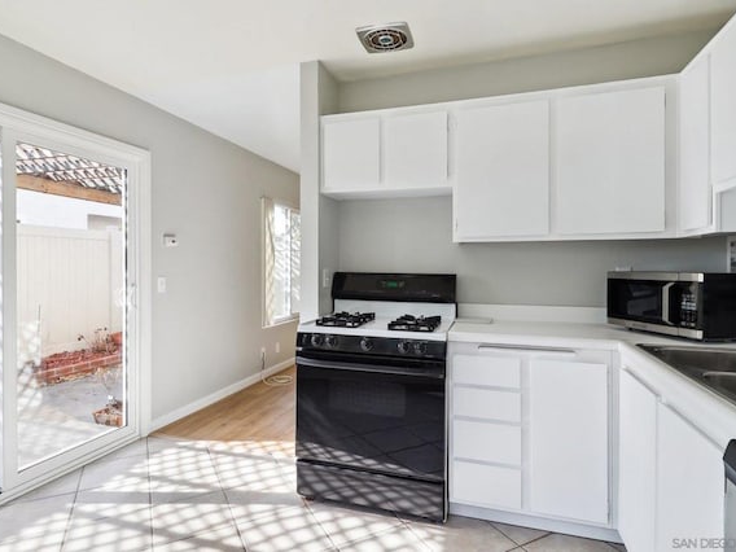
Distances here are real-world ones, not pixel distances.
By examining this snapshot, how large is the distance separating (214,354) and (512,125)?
3.16 m

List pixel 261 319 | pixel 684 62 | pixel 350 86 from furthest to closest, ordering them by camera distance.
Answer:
pixel 261 319
pixel 350 86
pixel 684 62

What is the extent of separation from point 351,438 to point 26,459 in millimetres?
1900

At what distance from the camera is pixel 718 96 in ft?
5.72

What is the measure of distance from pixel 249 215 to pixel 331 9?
2778mm

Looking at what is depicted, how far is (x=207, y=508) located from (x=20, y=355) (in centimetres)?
137

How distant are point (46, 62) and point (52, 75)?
2.7 inches

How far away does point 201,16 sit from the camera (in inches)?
80.9

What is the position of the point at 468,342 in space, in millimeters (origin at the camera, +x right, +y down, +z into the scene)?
(484, 323, 2071)

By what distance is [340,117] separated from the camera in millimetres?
2514

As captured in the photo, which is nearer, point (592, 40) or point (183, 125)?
point (592, 40)

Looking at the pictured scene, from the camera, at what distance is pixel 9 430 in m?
2.25

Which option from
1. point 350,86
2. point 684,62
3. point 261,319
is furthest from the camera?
point 261,319

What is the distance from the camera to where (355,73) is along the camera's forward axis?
273 cm

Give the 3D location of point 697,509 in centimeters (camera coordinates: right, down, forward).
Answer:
(95, 67, 125)

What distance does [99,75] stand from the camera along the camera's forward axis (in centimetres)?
267

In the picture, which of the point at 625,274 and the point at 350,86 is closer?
the point at 625,274

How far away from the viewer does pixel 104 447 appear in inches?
110

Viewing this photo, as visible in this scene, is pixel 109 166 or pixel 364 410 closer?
pixel 364 410

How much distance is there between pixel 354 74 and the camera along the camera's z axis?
9.03ft

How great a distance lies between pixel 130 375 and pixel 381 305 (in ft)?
6.33

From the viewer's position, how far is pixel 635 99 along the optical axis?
2.10 meters

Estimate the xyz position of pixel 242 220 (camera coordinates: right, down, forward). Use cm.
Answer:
(-131, -57, 440)
